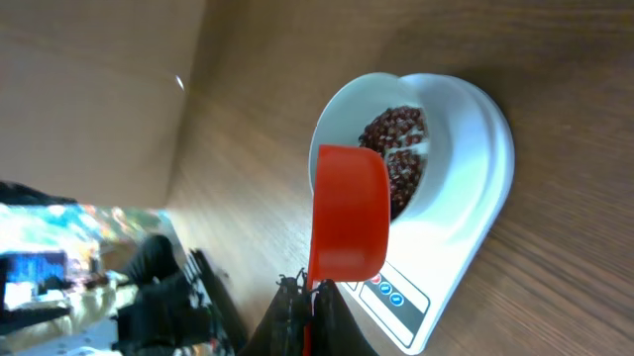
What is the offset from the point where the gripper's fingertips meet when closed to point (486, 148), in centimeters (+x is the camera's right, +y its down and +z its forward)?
(11.6, -5.4, 11.9)

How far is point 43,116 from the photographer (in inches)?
30.52

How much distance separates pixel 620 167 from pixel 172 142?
983 millimetres

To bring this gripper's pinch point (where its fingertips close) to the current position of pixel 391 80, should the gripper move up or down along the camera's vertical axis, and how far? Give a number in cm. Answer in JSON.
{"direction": "up", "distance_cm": 10.4}

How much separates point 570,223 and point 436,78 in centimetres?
13.4

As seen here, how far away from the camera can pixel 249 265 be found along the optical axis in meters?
0.534

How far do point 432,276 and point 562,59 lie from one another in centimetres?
17.8

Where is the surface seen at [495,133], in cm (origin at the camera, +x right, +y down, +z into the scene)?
(12.5, -3.1, 21.9)

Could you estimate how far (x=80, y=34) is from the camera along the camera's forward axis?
0.754 metres

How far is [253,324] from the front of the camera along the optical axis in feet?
1.663

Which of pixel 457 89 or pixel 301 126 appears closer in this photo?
pixel 457 89

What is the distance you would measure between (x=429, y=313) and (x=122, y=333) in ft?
1.451

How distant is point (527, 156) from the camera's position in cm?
22.6

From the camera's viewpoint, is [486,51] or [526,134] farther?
[486,51]

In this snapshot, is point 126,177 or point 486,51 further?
point 126,177

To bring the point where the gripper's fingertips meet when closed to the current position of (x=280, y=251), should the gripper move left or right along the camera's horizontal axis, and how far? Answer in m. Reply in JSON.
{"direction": "left", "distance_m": 0.048}

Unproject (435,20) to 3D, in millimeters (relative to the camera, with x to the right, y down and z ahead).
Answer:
(113, -147, 297)

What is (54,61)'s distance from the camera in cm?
75.0

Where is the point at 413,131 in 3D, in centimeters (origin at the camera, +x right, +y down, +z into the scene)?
(7.8, -3.7, 25.3)

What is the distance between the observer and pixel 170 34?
2.774ft

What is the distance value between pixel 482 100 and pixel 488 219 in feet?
0.279

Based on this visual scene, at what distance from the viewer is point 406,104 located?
258mm

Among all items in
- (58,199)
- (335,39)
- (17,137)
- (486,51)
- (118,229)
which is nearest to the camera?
(486,51)

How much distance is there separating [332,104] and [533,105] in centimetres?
14.7

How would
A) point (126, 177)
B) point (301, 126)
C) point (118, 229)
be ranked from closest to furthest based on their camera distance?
point (301, 126) → point (126, 177) → point (118, 229)

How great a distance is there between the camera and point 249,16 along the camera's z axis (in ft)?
2.082

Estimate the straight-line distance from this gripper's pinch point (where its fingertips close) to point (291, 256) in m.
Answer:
0.355
